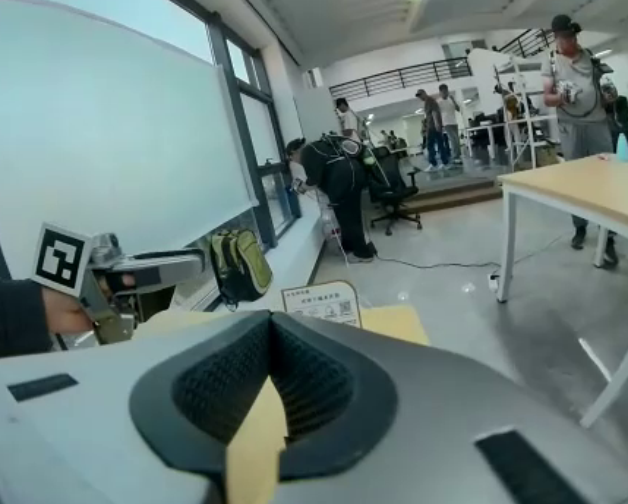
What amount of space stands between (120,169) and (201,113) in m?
0.769

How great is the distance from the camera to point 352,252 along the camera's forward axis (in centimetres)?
231.6

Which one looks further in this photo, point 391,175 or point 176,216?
point 391,175

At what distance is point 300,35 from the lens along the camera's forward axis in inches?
87.21

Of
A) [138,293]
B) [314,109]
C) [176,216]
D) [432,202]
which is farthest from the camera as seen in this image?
[432,202]

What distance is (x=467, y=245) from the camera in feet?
6.477

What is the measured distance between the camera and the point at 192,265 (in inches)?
9.91

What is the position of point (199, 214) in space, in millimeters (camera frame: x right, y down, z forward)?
(-664, -202, 1169)

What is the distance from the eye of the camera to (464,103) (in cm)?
358.0

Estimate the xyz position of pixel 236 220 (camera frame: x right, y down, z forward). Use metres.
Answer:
(-0.587, -0.229, 1.601)

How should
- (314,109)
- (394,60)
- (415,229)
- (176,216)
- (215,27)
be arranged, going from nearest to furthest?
(176,216) < (215,27) < (314,109) < (415,229) < (394,60)

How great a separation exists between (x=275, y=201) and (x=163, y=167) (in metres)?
1.418

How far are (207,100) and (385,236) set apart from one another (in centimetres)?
227.9

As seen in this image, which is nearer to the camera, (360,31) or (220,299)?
(220,299)

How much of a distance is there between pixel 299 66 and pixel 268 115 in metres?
1.649

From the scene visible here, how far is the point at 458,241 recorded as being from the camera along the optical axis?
2088 mm

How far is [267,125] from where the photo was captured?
2155 mm

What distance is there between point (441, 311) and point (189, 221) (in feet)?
5.367

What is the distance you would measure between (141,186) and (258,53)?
2441 millimetres

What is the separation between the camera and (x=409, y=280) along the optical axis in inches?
69.93

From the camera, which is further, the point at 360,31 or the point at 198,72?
the point at 360,31

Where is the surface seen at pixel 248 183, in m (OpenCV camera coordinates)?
(-0.535, -0.551, 1.691)

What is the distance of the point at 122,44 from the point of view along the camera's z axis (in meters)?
0.529
